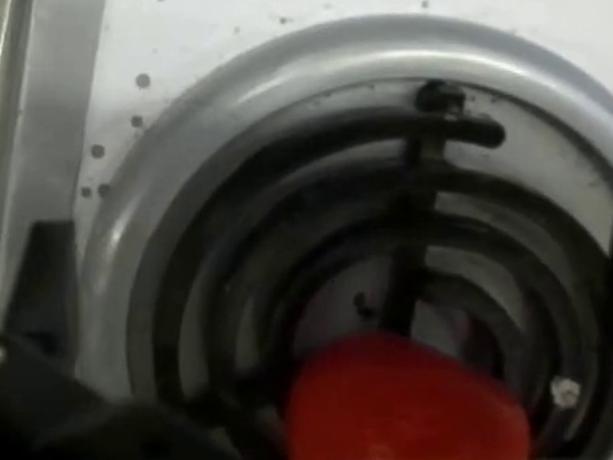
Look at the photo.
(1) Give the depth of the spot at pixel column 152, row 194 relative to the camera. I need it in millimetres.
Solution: 202 millimetres
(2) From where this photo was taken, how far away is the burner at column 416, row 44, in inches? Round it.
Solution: 8 inches
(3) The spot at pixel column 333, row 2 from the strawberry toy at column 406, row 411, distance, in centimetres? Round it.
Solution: 8 centimetres
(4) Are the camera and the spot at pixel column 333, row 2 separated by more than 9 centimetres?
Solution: yes
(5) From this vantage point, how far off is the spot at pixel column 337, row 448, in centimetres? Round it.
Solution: 19 centimetres
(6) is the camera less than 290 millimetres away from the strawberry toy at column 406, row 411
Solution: yes
